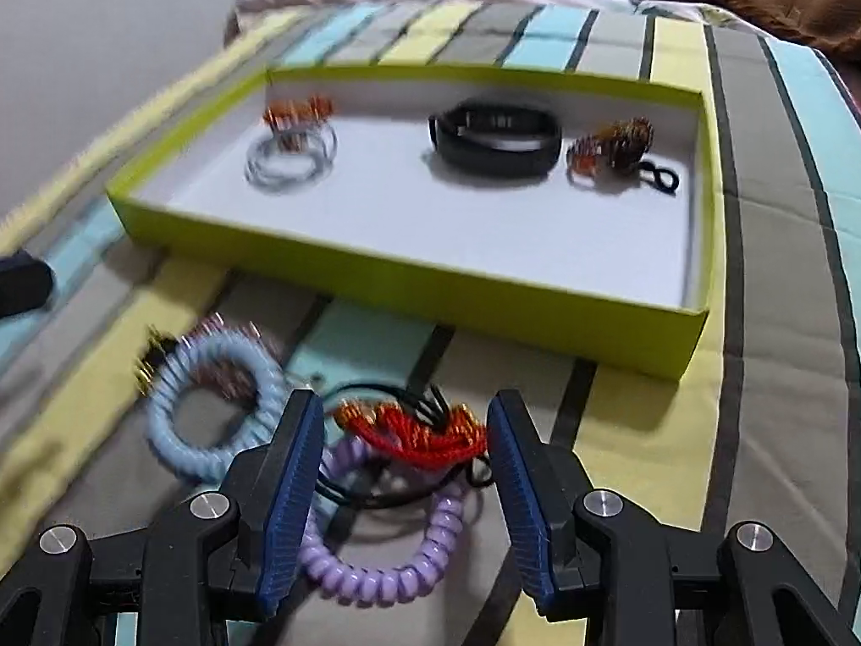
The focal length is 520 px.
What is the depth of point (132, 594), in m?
0.062
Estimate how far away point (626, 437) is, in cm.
14.3
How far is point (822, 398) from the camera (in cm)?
13.0
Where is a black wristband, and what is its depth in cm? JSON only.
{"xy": [524, 148], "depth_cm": 23.0}
